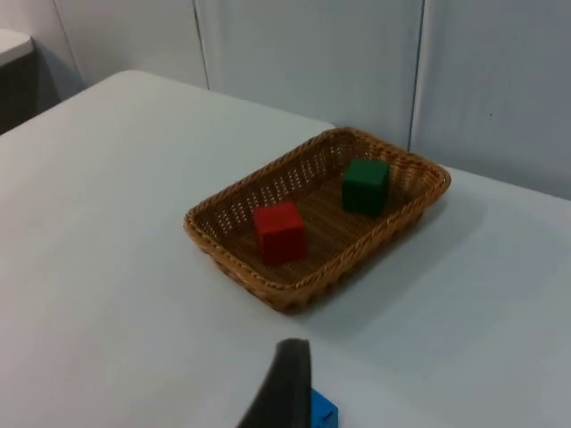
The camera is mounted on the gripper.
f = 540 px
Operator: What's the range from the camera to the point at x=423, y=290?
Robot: 602mm
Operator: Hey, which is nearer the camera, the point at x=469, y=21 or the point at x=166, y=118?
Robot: the point at x=469, y=21
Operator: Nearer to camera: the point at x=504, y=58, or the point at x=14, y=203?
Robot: the point at x=504, y=58
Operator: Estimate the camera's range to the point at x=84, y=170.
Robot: 831mm
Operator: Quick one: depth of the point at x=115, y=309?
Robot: 612mm
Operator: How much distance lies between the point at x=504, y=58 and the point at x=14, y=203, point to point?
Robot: 684mm
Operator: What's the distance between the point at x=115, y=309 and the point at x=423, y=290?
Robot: 343mm
